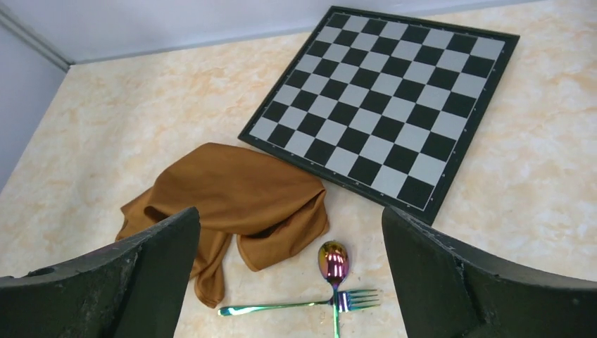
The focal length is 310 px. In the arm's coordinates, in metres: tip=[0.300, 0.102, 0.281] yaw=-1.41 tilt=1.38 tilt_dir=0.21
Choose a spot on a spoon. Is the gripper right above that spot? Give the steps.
Spoon: pixel (332, 256)
Going straight down, the gripper lands at: (355, 289)
Gap right in the picture: about -0.023 m
Gap up in the picture: about 0.035 m
Picture right, in the arm's axes = (cos(yaw), sin(yaw)) = (cos(-1.41), sin(-1.41)) = (0.160, -0.987)
Picture up, in the arm's axes = (-sin(yaw), cos(yaw)) = (0.987, 0.160)
Move = gap right * picture right + gap up * picture up = -0.023 * (0.160, -0.987) + 0.035 * (0.987, 0.160) = (0.031, 0.028) m
Target = tip + move = (0.300, 0.102) + (0.031, 0.028) = (0.331, 0.130) m
Length of the move = sqrt(0.031^2 + 0.028^2) = 0.042 m
Lined up (within 0.02 m)? 0.042 >= 0.02, so no
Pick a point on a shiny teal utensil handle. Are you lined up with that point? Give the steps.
Shiny teal utensil handle: pixel (229, 310)
Going straight down, the gripper lands at: (355, 289)
Gap right in the picture: about -0.169 m
Gap up in the picture: about -0.020 m
Picture right, in the arm's axes = (cos(yaw), sin(yaw)) = (cos(-1.41), sin(-1.41)) = (0.160, -0.987)
Picture up, in the arm's axes = (-sin(yaw), cos(yaw)) = (0.987, 0.160)
Move = gap right * picture right + gap up * picture up = -0.169 * (0.160, -0.987) + (-0.020) * (0.987, 0.160) = (-0.047, 0.164) m
Target = tip + move = (0.300, 0.102) + (-0.047, 0.164) = (0.253, 0.266) m
Length of the move = sqrt((-0.047)^2 + 0.164^2) = 0.171 m
Lined up (within 0.02 m)? 0.171 >= 0.02, so no
